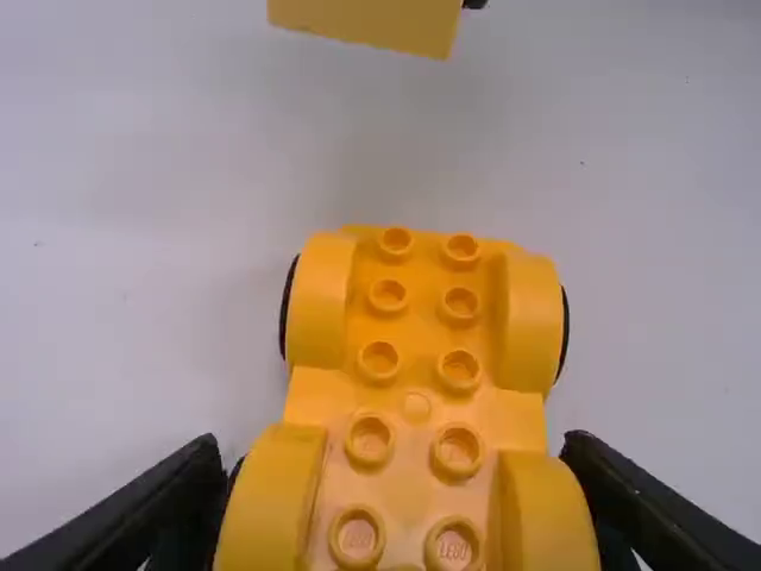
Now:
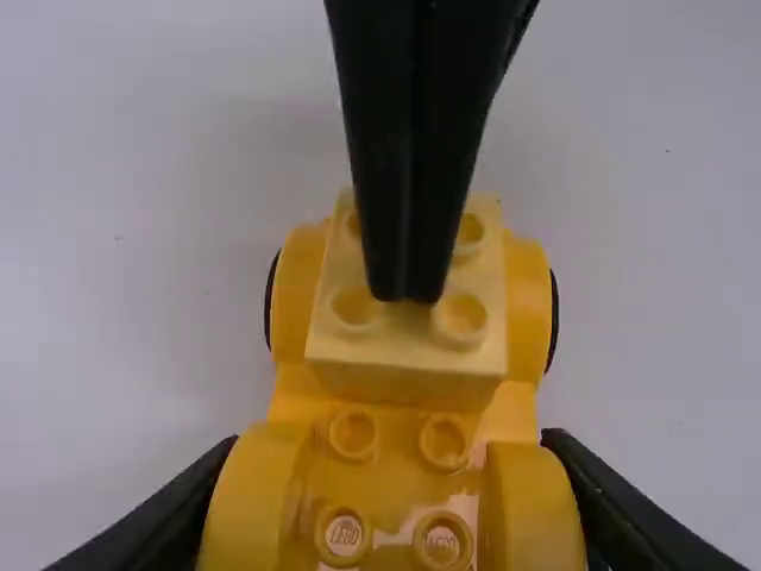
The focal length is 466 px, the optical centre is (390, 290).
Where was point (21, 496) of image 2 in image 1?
out of view
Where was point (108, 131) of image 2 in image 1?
[33, 141]
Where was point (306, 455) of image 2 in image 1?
moved
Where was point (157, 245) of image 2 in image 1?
[75, 253]
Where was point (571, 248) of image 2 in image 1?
hidden
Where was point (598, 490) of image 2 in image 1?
on the gripper
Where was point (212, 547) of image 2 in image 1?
on the gripper
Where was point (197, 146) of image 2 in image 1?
[125, 157]
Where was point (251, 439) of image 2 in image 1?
moved
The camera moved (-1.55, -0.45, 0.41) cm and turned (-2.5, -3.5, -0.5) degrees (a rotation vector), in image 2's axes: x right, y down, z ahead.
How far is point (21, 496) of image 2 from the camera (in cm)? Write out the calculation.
Same point in image 1: out of view, so can't triangulate
Estimated depth ≈ 9.9 cm
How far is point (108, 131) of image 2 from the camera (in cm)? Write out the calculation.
Same point in image 1: (33, 141)
Lens distortion: small
With the camera's turn undone = (33, 141) rotated by (2.5, 3.5, 0.5) degrees = (73, 122)
Shift in x = 73 - 108 = -35 px
Pixels from centre = 73 - 390 = -317 px
Depth = (focal length · move right - pixels from centre · move ahead) / shift = (466 · (-1.55) - (-317) · 0.41) / (-35) = (-722.3 - (-129.97)) / (-35) = -592.33 / (-35) = 16.9 cm
